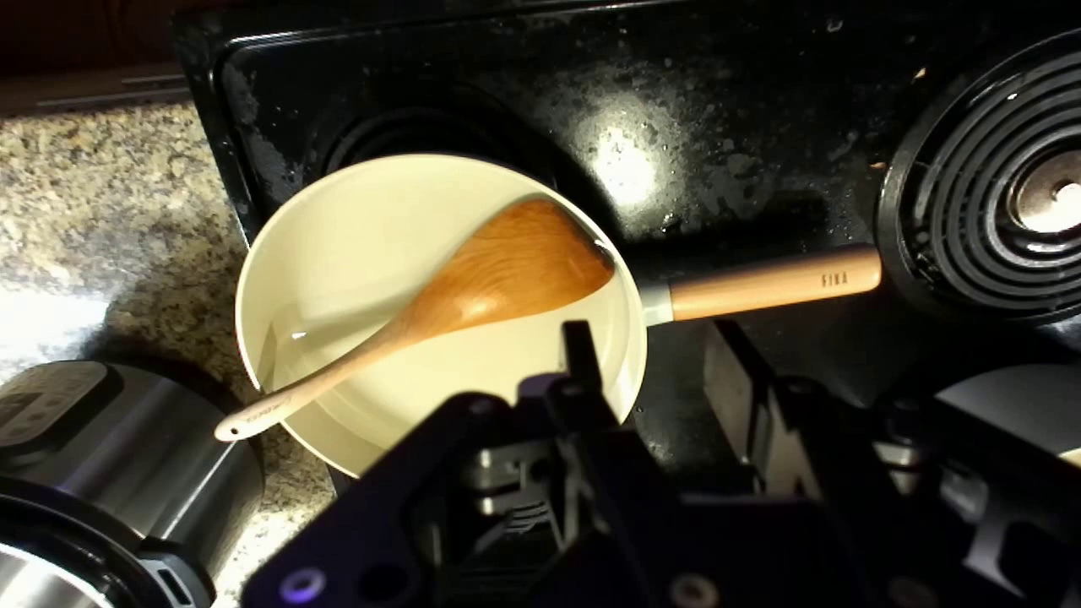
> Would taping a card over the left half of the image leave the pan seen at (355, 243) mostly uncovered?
no
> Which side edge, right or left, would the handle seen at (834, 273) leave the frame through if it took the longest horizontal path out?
left
